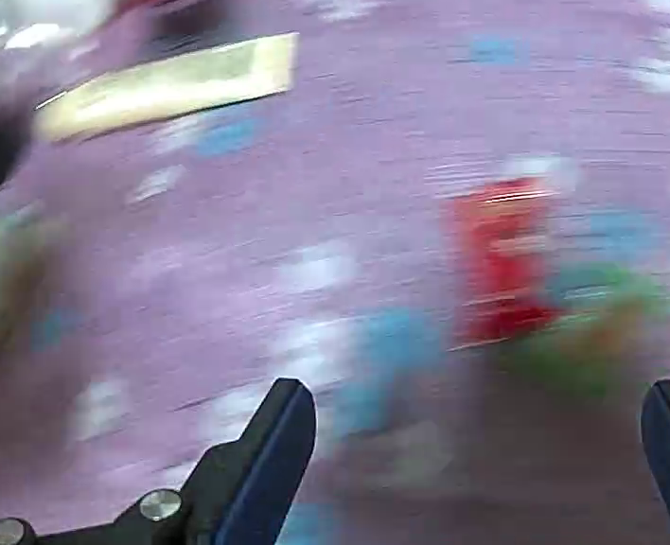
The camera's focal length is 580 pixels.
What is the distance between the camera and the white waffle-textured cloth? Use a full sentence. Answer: The camera can't see the white waffle-textured cloth from here.
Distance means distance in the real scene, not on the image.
Between the spot at (348, 12) and the spot at (568, 370), how far is it? Tell me briefly. Answer: roughly 22.9 centimeters
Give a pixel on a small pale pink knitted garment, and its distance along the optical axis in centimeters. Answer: I don't see a small pale pink knitted garment.
Order the red snack packet and the spot at (189, 199) by distance to the camera: which is closest? Tell me briefly. Answer: It looks like the red snack packet is nearer.
Would you say the spot at (484, 100) is behind the spot at (229, 471), depth-wise, from the camera's view? Answer: Yes
